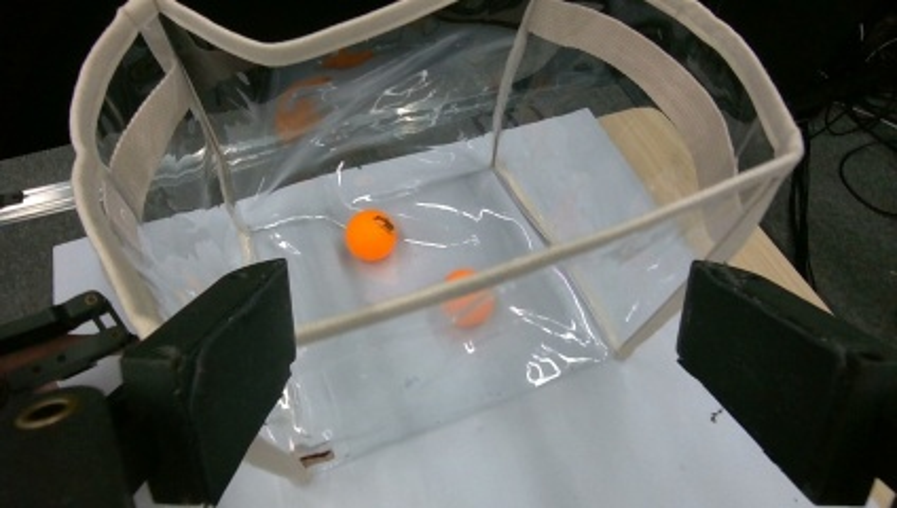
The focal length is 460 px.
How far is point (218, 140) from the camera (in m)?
0.29
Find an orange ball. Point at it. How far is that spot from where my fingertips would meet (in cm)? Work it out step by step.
Where the fingertips would meet: at (483, 288), depth ≈ 11.2 cm
Orange ball: at (371, 231), depth ≈ 36.2 cm
Forward = object depth − fingertip depth = 36.2 − 11.2 = 25.0 cm
Right of the fingertips ≈ -6.8 cm
Down from the fingertips ≈ -2.6 cm
Total distance = √(forward² + right² + down²) = √(25.0² + (-6.8)² + (-2.6)²) = 26.0 cm
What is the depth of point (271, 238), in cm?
38.1
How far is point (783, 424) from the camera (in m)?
0.07
